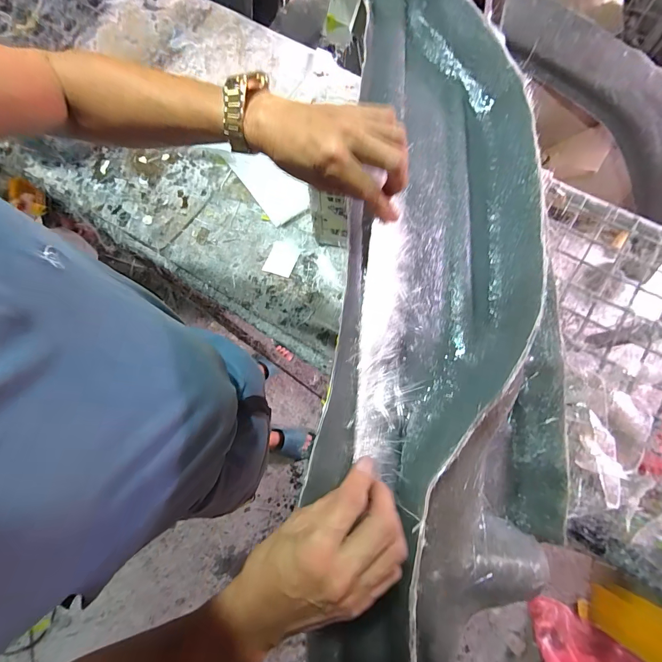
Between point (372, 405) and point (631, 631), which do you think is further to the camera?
point (631, 631)

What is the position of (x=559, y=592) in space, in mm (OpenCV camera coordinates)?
(796, 912, 1220)

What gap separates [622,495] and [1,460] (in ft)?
2.525

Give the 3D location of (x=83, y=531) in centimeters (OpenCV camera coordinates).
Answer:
(-14.8, 12.0, 21.0)

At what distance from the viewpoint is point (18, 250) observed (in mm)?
222

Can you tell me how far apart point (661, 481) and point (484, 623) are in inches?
37.50

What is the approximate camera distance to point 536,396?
494 mm

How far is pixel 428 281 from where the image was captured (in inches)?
15.73

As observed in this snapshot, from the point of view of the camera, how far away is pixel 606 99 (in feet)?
3.694

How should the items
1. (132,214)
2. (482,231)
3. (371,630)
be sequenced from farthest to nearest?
(132,214)
(482,231)
(371,630)

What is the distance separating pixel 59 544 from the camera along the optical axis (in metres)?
0.198

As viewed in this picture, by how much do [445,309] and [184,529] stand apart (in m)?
1.273

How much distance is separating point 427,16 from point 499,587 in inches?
28.13

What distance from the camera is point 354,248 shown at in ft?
1.146

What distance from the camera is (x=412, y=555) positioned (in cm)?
29.9

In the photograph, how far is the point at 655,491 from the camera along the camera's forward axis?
562mm

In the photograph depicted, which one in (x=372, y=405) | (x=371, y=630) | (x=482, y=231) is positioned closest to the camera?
(x=372, y=405)

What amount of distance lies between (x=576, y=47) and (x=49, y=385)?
1581mm

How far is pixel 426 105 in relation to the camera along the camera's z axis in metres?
0.464

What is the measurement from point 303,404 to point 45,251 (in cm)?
117.9

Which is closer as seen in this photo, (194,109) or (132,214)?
(194,109)

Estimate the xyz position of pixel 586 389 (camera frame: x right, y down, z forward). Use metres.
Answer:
(0.447, 0.103, 0.614)

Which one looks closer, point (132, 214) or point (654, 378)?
point (654, 378)
